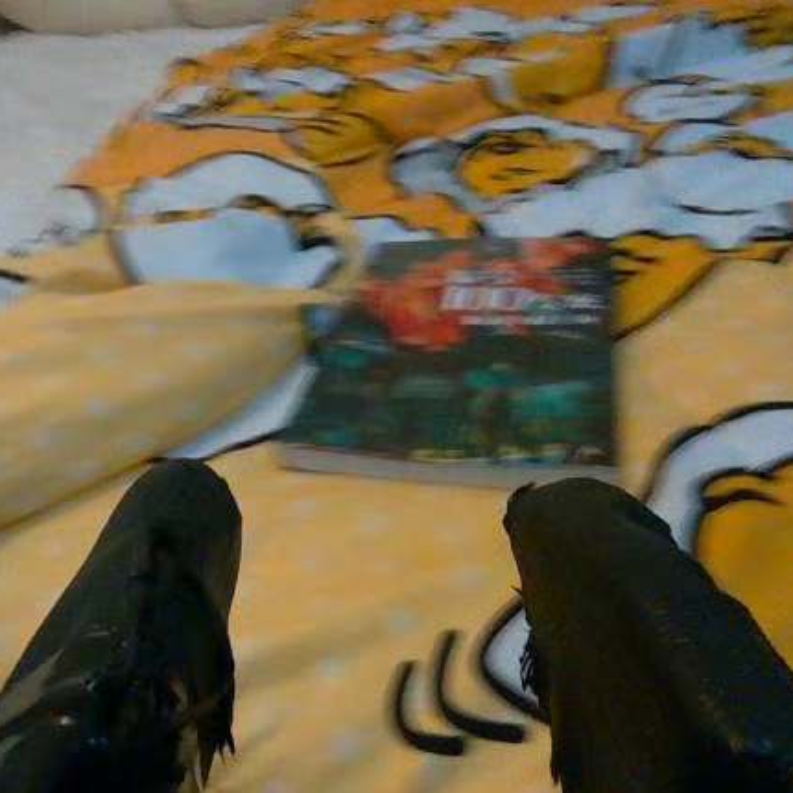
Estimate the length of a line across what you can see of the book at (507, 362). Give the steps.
Actual size ≈ 13.9 cm
Edge pixels: (318, 365), (611, 361)
Apparent size = √((611 - 318)² + (365 - 361)²) = 293 px
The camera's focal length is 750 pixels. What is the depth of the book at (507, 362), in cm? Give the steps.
Depth = focal length · actual size / apparent size = 750 · 13.9 / 293 = 35.6 cm
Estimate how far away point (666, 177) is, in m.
0.522
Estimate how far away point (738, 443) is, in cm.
29.9
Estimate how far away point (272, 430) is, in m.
0.359
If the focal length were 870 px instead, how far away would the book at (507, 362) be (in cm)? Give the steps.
Depth = focal length · actual size / apparent size = 870 · 13.9 / 293 = 41.3 cm
